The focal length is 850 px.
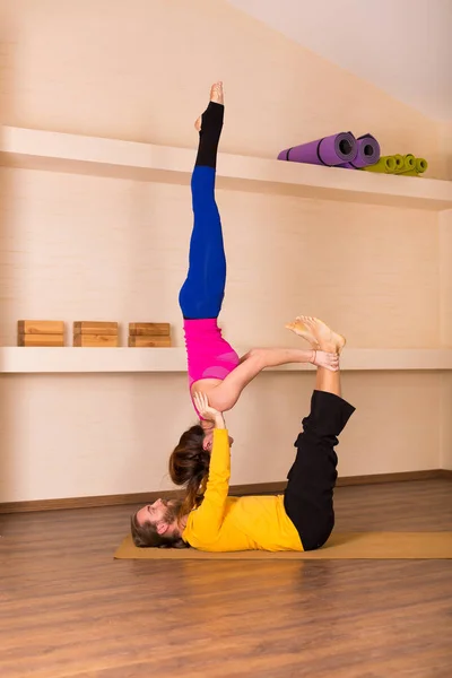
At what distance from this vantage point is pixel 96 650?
241cm

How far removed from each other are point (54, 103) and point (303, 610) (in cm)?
328

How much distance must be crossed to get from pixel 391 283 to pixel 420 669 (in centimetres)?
398

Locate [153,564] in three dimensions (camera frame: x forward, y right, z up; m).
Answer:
(3.42, -0.29, -0.91)

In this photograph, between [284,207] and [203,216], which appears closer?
[203,216]

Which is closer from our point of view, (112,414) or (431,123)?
(112,414)

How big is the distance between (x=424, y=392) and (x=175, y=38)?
2.96 meters

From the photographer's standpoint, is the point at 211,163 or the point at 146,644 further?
the point at 211,163

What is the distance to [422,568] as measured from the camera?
11.1ft

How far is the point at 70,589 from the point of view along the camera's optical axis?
3.06 metres

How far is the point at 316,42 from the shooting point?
219 inches

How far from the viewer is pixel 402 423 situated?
6039 mm

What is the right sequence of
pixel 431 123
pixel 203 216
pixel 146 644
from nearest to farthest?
1. pixel 146 644
2. pixel 203 216
3. pixel 431 123

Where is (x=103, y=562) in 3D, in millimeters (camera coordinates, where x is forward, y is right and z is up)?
(3477, -500, -910)

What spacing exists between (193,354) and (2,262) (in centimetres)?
129

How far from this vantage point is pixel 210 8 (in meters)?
5.33

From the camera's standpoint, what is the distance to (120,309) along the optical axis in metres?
5.01

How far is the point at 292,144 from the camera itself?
561 centimetres

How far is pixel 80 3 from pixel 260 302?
2077 mm

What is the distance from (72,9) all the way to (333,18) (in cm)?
159

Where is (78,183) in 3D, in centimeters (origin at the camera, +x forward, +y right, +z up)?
(492, -85, 90)

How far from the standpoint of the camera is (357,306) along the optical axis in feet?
19.2

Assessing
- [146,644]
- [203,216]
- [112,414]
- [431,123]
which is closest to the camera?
[146,644]
